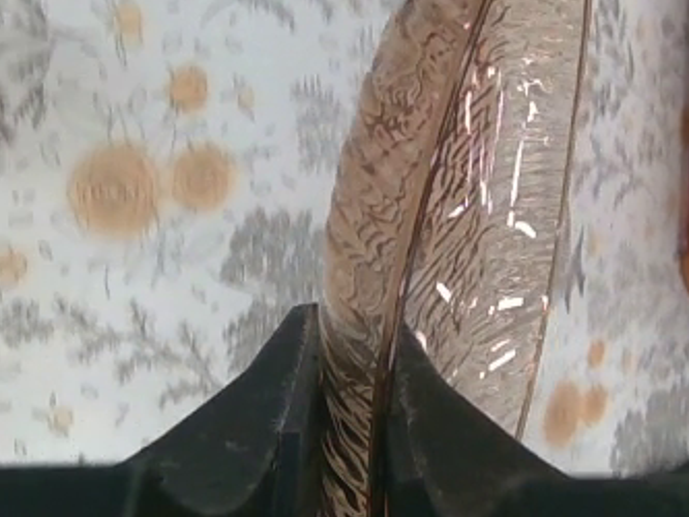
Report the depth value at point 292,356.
approx. 11.7 centimeters
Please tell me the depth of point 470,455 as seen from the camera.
approx. 8.3 centimeters
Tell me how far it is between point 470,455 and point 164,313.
approx. 28.6 centimeters
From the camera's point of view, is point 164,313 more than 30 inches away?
no
